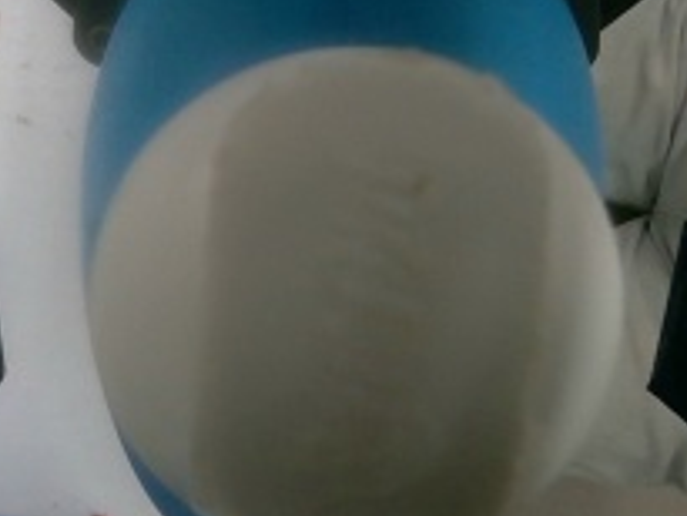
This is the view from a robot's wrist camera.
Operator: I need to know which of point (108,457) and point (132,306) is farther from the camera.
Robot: Point (108,457).
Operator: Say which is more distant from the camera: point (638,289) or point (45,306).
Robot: Point (638,289).
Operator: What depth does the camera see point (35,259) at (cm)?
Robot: 35.0 cm.
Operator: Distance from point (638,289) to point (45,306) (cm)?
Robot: 38.7 cm.
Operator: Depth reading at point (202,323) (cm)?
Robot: 6.0 cm.
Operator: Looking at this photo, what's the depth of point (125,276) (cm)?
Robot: 6.0 cm.
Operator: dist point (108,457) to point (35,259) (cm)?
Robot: 10.8 cm.
